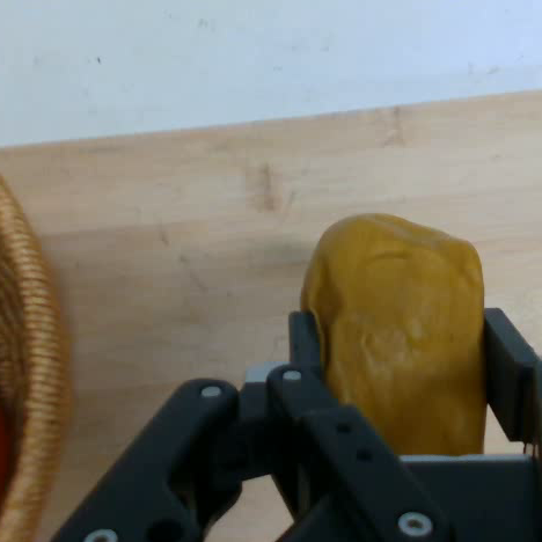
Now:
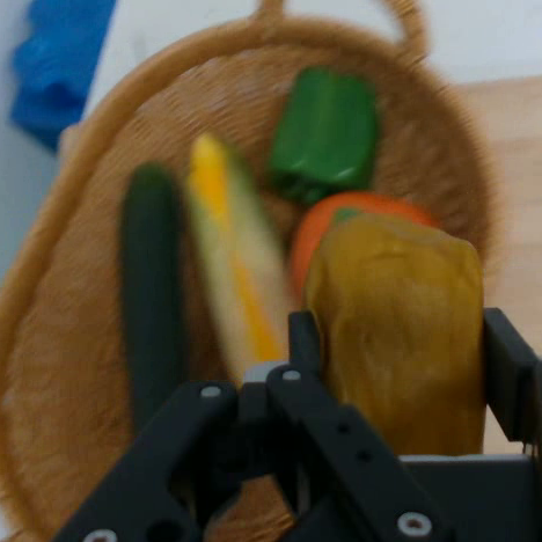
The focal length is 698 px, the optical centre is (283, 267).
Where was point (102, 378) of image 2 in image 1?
out of view
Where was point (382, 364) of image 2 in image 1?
moved
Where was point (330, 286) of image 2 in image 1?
moved
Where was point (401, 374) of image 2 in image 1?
moved
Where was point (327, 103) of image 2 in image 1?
out of view
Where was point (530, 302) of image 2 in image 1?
hidden
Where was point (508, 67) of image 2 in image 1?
[162, 113]
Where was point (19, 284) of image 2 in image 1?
out of view
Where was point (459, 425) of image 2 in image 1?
moved
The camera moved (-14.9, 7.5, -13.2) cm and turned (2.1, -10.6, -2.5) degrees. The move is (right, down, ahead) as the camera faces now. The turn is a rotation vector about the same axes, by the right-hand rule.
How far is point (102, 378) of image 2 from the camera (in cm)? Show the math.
In image 1: out of view, so can't triangulate
Estimated depth ≈ 46.6 cm
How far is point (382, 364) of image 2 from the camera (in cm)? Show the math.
In image 1: it moved, so can't triangulate
Estimated depth ≈ 17.1 cm
